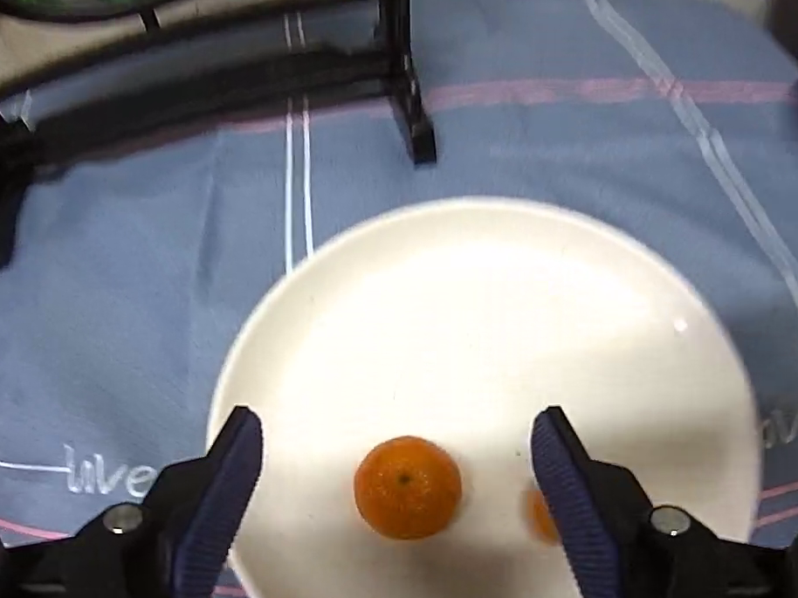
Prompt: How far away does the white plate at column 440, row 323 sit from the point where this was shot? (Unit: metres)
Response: 0.28 metres, roughly.

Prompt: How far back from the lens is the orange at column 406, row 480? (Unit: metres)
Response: Around 0.20 metres.

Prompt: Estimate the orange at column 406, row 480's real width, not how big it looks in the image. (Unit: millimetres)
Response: 43 millimetres

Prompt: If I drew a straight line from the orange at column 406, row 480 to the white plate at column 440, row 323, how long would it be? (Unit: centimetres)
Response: Just about 10 centimetres.

